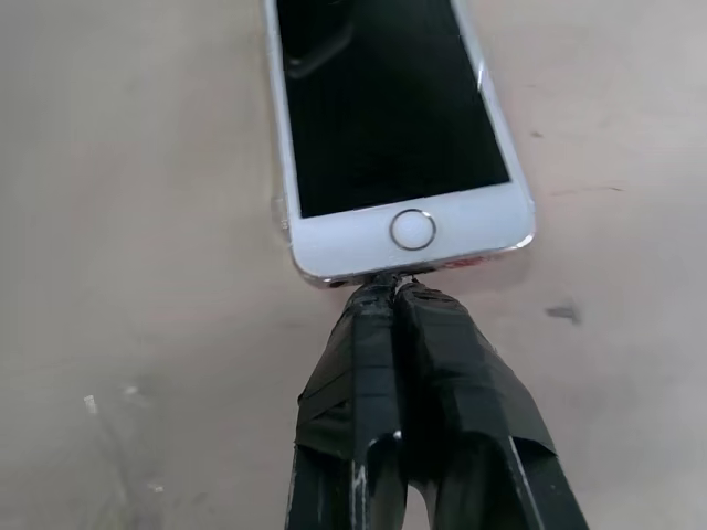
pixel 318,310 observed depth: 0.11 metres.
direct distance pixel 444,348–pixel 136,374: 0.08 metres.
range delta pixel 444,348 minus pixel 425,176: -0.05 metres.
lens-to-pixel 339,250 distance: 0.11 metres.
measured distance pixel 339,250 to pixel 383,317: 0.03 metres.
